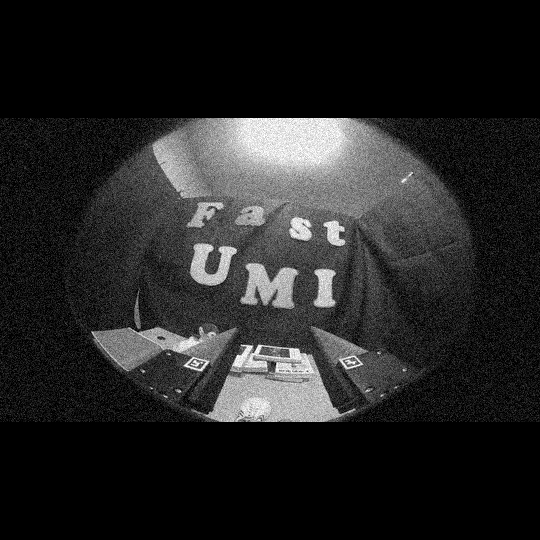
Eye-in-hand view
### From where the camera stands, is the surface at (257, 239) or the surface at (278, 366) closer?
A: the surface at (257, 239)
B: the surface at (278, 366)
B

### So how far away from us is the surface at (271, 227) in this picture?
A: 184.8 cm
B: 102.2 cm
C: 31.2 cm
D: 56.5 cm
B

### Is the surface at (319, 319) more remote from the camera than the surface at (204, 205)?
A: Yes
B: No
B

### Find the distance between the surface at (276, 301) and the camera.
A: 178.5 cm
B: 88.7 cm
B

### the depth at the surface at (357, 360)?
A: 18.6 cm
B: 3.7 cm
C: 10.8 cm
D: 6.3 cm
D

